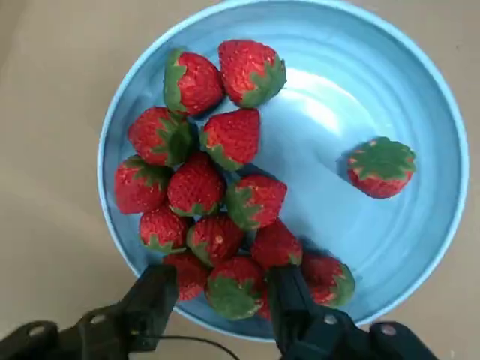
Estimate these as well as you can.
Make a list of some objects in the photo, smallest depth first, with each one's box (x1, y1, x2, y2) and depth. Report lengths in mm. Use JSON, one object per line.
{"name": "red strawberry", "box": [218, 40, 286, 108], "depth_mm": 135}
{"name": "red strawberry", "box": [164, 49, 224, 116], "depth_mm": 137}
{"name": "red strawberry", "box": [348, 137, 416, 199], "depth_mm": 144}
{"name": "red strawberry", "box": [200, 109, 260, 171], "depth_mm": 145}
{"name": "red strawberry", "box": [128, 106, 193, 166], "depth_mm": 145}
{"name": "red strawberry", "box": [226, 175, 287, 230], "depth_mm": 150}
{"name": "red strawberry", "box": [206, 256, 266, 320], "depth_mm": 152}
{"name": "blue plate", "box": [98, 0, 468, 340], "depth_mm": 154}
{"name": "red strawberry", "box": [167, 152, 226, 216], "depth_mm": 156}
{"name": "red strawberry", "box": [114, 155, 172, 214], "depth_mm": 156}
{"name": "red strawberry", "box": [187, 214, 244, 266], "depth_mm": 163}
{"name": "red strawberry", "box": [250, 219, 303, 269], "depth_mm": 164}
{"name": "red strawberry", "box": [140, 204, 189, 254], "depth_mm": 166}
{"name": "red strawberry", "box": [302, 253, 356, 307], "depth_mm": 168}
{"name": "red strawberry", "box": [163, 252, 209, 301], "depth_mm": 172}

